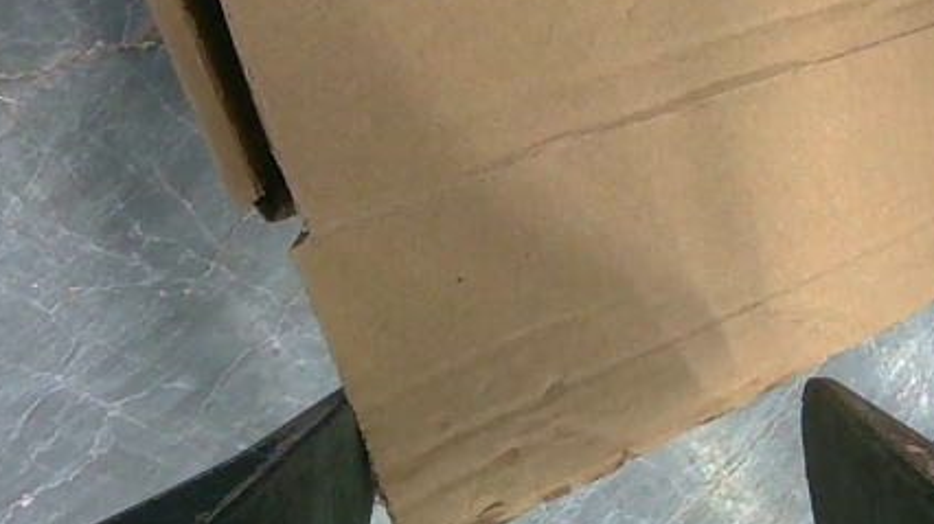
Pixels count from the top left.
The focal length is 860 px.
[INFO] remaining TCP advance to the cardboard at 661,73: 3.1 centimetres
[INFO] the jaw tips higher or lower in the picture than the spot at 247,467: Higher
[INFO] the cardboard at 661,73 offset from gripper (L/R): Right by 1.3 centimetres
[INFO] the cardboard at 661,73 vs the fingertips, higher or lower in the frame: Higher
